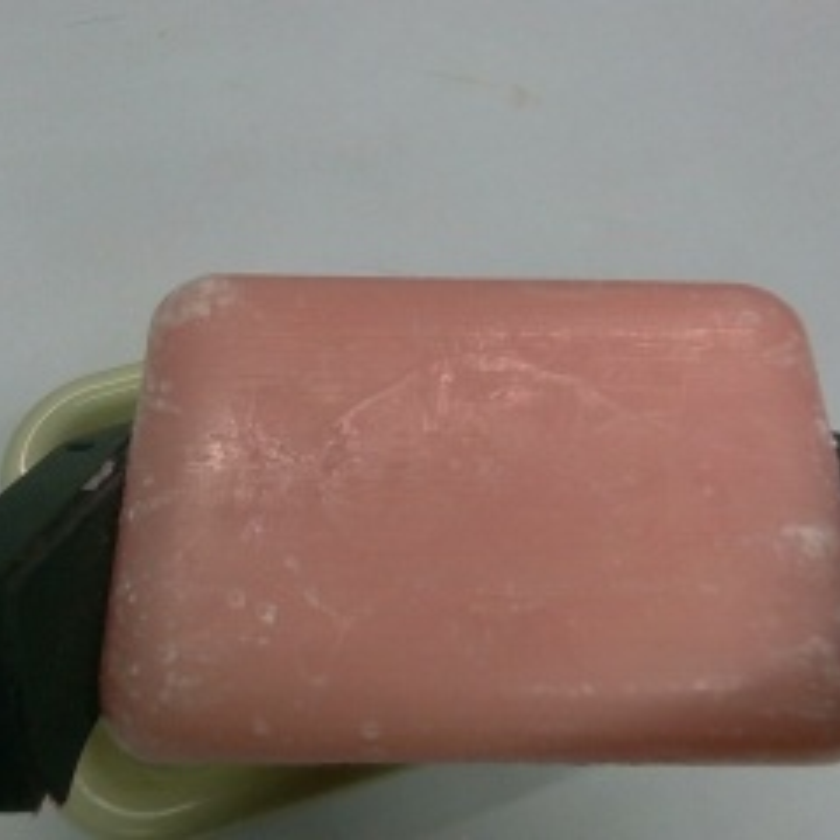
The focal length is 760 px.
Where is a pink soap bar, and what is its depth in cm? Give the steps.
Location: (488, 540)
Opposite edges: (493, 281), (493, 757)
Size in the image = 757 - 281 = 476 px
Physical size ≈ 4.9 cm
Depth = focal length · physical size / size in the image = 760 · 4.9 / 476 = 7.8 cm
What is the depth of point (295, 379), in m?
0.080
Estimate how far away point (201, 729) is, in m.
0.069
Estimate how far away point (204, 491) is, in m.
0.076
